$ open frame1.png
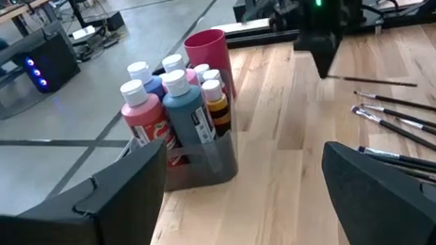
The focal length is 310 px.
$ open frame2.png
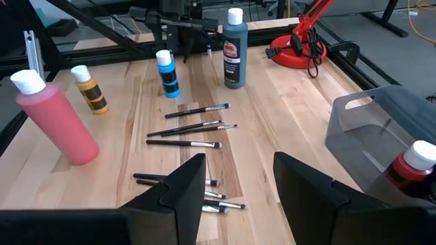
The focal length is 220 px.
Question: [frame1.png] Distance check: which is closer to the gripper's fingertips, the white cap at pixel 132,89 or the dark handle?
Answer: The white cap.

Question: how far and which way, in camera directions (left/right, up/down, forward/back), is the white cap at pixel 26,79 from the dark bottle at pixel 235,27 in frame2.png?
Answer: Left 10.6 in, then down 4.9 in, then back 5.6 in.

